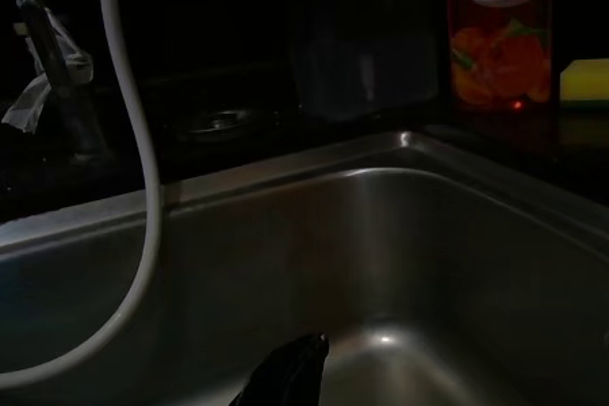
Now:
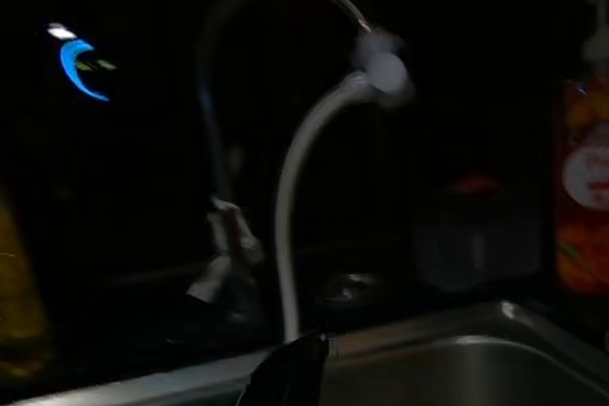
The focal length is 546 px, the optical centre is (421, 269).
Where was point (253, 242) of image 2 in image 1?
[81, 57]
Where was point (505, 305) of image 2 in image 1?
[402, 134]
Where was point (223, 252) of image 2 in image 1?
[41, 70]
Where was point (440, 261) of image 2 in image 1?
[323, 86]
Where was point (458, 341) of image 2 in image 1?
[350, 174]
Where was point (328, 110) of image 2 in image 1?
out of view
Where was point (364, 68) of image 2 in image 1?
out of view
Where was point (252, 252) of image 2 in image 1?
[80, 69]
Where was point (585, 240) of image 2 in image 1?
[481, 46]
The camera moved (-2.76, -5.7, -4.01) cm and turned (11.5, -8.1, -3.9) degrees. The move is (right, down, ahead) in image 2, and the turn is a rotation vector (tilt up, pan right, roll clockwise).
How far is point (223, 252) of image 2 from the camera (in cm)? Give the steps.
Match in image 1: (41, 70)
Lens distortion: small
Corrected for the turn = (41, 70) rotated by (-11.5, 8.1, 3.9) degrees = (170, 178)
Disparity in y = 178 - 252 = -74 px
Pixels from centre = 178 - 269 = -91 px
Depth = (focal length * move down - pixels from centre * move ahead) / disparity = (546 * (-5.7) - (-91) * (-4.01)) / (-74) = (-3112.2 - 364.91) / (-74) = -3477.11 / (-74) = 47.0 cm
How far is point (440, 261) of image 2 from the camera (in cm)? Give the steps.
Match in image 1: (323, 86)
Lens distortion: small
Corrected for the turn = (323, 86) rotated by (-11.5, 8.1, 3.9) degrees = (412, 200)
Disparity in y = 200 - 261 = -61 px
Pixels from centre = 200 - 269 = -69 px
Depth = (focal length * move down - pixels from centre * move ahead) / disparity = (546 * (-5.7) - (-69) * (-4.01)) / (-61) = (-3112.2 - 276.69) / (-61) = -3388.89 / (-61) = 55.6 cm
